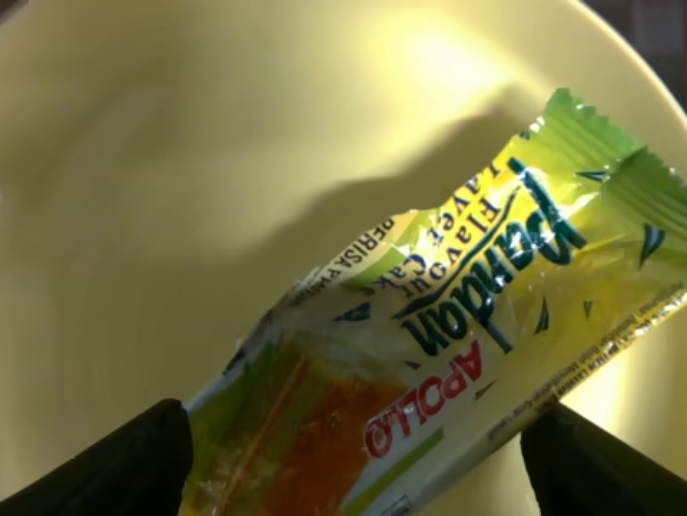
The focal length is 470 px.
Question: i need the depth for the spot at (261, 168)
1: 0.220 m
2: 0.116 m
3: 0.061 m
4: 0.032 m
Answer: 2: 0.116 m

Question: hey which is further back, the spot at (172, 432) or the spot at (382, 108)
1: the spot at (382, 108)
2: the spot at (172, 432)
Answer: 1: the spot at (382, 108)

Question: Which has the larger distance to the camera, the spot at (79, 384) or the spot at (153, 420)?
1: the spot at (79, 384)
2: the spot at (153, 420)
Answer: 1: the spot at (79, 384)

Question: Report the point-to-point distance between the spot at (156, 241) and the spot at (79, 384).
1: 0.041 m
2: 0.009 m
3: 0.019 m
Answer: 1: 0.041 m

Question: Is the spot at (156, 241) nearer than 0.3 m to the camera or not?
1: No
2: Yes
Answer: 2: Yes

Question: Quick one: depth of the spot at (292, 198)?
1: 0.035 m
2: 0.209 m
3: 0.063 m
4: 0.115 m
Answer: 4: 0.115 m

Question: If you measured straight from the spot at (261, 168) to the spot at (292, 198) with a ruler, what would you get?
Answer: 0.011 m.

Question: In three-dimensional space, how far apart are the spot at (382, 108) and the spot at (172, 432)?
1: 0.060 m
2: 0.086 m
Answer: 2: 0.086 m

